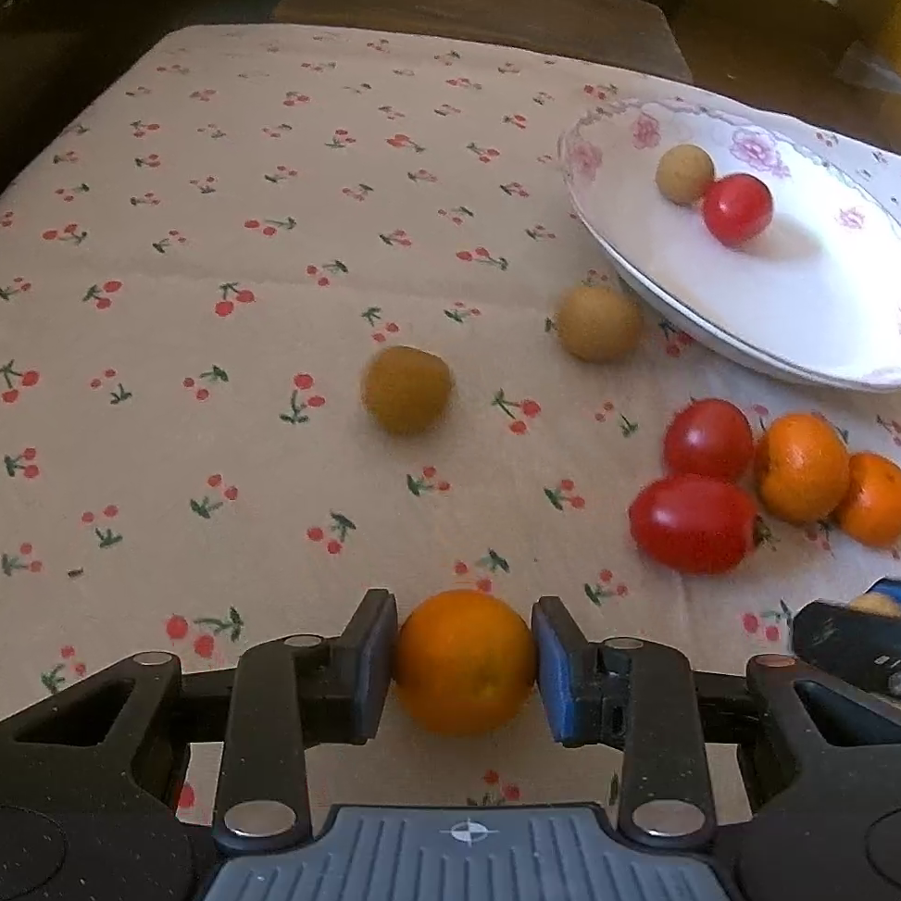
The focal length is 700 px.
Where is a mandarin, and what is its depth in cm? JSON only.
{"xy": [465, 658], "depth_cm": 13.2}
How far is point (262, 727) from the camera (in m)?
0.078
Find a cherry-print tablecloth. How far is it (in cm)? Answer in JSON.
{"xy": [146, 403], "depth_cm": 19.1}
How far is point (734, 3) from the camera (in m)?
1.111
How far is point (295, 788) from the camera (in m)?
0.066
